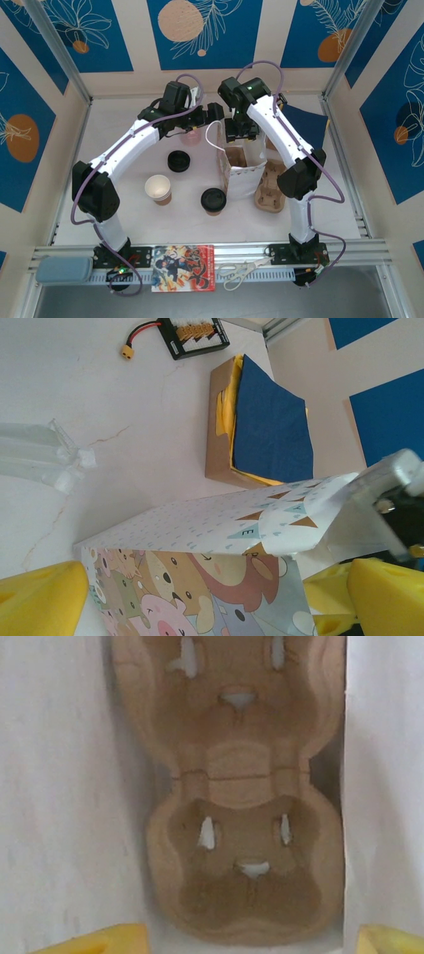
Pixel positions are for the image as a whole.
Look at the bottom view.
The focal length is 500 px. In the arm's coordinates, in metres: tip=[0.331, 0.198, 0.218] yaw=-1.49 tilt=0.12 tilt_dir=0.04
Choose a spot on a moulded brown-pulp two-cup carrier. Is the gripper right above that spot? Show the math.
Moulded brown-pulp two-cup carrier: at (229, 746)
Where the gripper would land: (249, 723)
Offset right in the image ≈ -0.011 m
Offset up in the image ≈ -0.008 m
Image right, in the arm's axes = (cos(yaw), sin(yaw)) = (cos(-1.49), sin(-1.49)) = (0.081, -0.997)
Image up, in the arm's axes = (-sin(yaw), cos(yaw)) = (0.997, 0.081)
Move = offset right * image right + offset up * image up = -0.011 * (0.081, -0.997) + (-0.008) * (0.997, 0.081) = (-0.009, 0.010) m
New position = tip + move = (0.331, 0.198) + (-0.009, 0.010) = (0.322, 0.208) m
Distance to move = sqrt((-0.009)^2 + 0.010^2) = 0.013 m
Lined up (within 0.02 m)? 0.013 < 0.02, so yes
